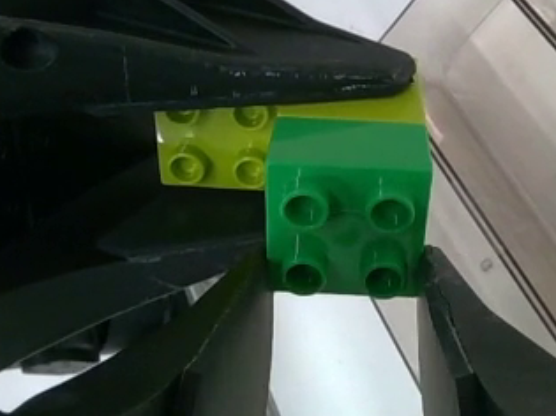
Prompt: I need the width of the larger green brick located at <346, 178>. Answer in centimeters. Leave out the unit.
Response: 3.1

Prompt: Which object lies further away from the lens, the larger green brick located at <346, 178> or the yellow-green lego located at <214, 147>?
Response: yellow-green lego

